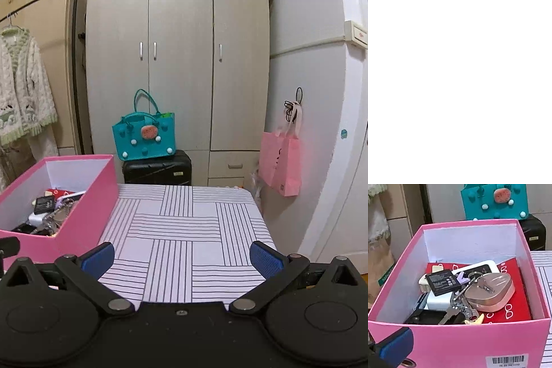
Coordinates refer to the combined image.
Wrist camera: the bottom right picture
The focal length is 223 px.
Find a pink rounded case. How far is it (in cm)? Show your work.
Location: (491, 292)
Edges: (472, 306), (510, 276)
Apparent span = sqrt((510 - 472)^2 + (306 - 276)^2) = 48 px
Real span ≈ 8.1 cm
Distance = focal length * real span / apparent span = 223 * 8.1 / 48 = 37.6 cm
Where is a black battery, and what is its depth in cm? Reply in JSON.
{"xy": [443, 281], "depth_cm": 39.5}
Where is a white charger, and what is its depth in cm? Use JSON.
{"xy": [436, 302], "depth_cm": 36.5}
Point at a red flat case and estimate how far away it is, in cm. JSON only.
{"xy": [515, 302], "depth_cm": 35.8}
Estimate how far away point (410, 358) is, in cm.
26.0
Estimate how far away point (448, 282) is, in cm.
39.2
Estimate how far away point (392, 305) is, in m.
0.300
